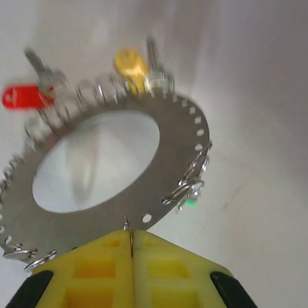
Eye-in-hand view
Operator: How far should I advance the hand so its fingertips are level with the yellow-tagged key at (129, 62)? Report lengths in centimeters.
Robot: approximately 15.6 cm
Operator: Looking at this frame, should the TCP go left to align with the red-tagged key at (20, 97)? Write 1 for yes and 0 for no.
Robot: 1
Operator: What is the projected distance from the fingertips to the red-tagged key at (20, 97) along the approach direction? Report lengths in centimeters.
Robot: approximately 14.8 cm
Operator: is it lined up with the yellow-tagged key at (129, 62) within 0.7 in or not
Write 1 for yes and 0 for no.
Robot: 0
